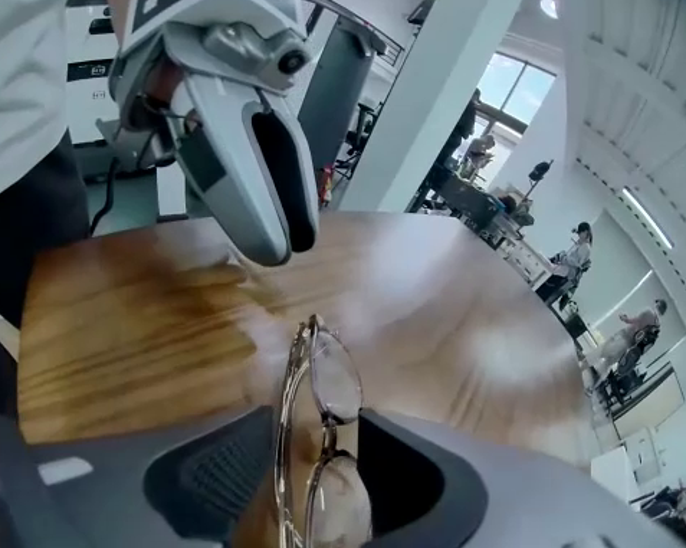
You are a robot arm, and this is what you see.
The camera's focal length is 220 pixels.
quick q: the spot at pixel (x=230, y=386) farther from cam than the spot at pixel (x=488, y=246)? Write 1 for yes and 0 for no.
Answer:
0
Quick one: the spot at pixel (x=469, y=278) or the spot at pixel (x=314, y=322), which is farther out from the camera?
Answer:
the spot at pixel (x=469, y=278)
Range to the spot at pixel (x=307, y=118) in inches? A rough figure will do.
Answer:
38 in
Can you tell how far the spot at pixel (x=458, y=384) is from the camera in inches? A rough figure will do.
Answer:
7 in
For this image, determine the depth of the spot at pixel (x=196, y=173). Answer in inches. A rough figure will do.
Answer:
3 in
